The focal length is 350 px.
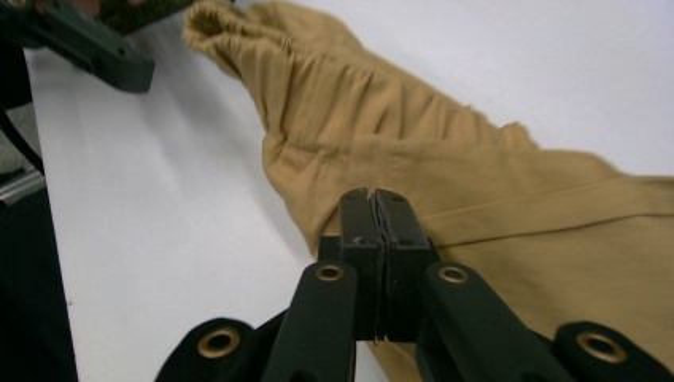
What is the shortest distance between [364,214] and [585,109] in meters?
0.167

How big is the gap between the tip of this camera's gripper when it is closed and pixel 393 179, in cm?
2.8

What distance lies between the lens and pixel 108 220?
185 millimetres

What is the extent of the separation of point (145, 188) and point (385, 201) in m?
0.153

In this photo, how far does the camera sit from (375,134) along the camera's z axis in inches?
5.20

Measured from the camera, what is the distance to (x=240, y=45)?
0.142m

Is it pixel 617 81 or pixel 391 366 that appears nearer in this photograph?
pixel 391 366

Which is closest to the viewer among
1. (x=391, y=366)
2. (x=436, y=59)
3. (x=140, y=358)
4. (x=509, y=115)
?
(x=391, y=366)

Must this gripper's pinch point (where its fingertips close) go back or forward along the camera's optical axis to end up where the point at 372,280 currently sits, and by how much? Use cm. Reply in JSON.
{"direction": "back", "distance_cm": 3.5}

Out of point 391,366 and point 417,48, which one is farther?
point 417,48

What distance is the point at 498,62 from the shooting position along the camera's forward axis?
21.2cm

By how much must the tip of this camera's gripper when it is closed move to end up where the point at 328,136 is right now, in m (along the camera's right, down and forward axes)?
(-0.012, -0.028, 0.022)

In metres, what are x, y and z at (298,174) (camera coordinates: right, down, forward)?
(-0.016, -0.007, 0.146)

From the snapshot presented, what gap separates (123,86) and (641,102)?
0.259 m

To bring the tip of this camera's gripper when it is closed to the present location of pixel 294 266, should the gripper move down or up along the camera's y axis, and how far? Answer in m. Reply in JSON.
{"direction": "down", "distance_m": 0.028}

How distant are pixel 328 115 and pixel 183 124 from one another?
12.4 centimetres

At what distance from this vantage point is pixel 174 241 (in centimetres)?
17.3

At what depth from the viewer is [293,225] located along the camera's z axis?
0.558 ft

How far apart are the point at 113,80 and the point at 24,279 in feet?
0.626

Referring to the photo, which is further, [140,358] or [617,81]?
[617,81]

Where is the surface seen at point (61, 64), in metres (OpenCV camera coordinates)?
(-0.214, -0.098, 0.266)

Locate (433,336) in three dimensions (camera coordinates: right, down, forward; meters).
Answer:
(0.019, 0.029, 0.069)

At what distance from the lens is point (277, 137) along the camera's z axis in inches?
5.85

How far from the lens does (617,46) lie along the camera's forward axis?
8.19 inches

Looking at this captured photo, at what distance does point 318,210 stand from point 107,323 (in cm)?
11.1

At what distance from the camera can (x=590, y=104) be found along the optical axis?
0.188 metres

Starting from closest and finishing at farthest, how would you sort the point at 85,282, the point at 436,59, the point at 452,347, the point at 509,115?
the point at 452,347, the point at 85,282, the point at 509,115, the point at 436,59
